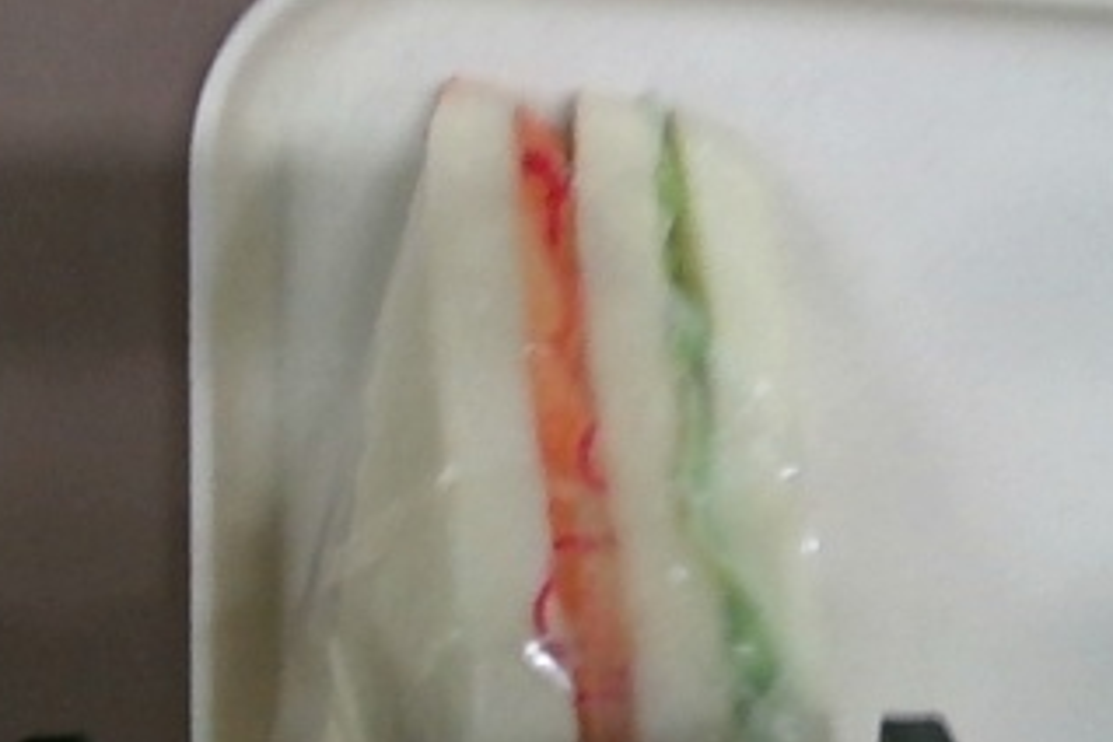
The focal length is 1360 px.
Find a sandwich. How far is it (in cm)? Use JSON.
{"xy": [610, 586], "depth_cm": 16.2}
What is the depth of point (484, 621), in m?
0.157
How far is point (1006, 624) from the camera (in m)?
0.228
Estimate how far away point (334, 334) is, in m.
0.207
